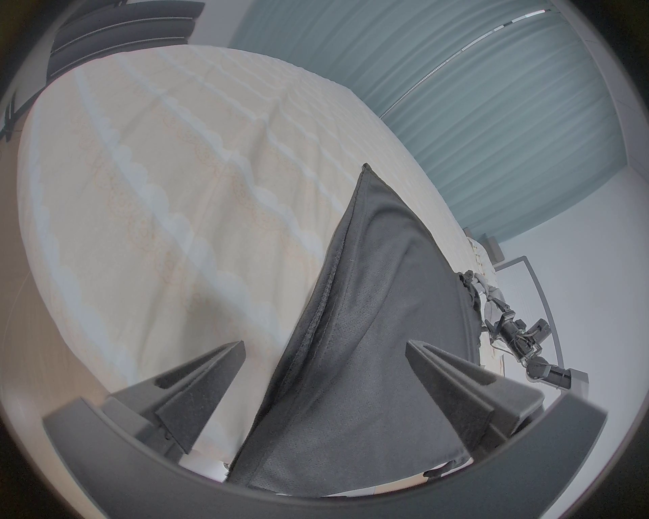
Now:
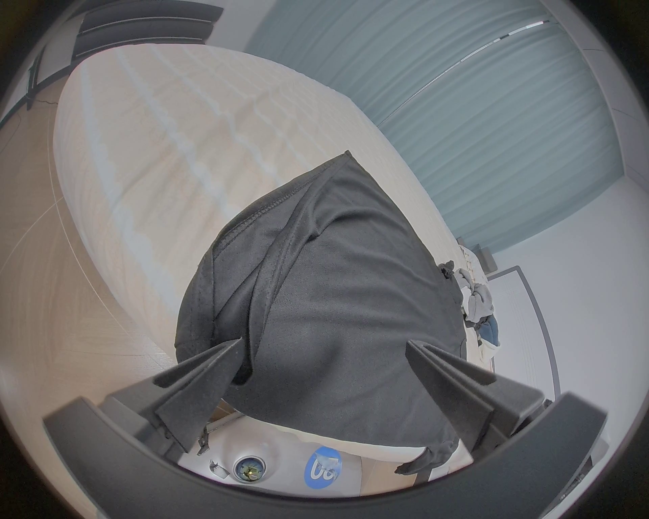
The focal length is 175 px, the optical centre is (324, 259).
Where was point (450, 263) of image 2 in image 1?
[468, 272]
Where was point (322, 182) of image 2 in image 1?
[366, 236]
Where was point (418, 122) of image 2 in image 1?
[423, 112]
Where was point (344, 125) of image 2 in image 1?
[358, 130]
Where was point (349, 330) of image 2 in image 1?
[406, 400]
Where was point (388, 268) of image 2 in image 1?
[428, 316]
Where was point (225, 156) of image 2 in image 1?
[256, 240]
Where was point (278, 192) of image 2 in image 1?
[331, 277]
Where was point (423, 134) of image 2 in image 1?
[428, 124]
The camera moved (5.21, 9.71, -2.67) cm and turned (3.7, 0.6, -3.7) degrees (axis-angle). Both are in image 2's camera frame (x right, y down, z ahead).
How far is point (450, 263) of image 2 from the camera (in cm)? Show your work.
Same point in image 1: (468, 272)
Lens distortion: too large to triangulate
Depth by eye: about 51.8 cm
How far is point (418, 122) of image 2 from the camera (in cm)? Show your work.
Same point in image 1: (423, 112)
Lens distortion: too large to triangulate
Depth by eye: about 108.5 cm
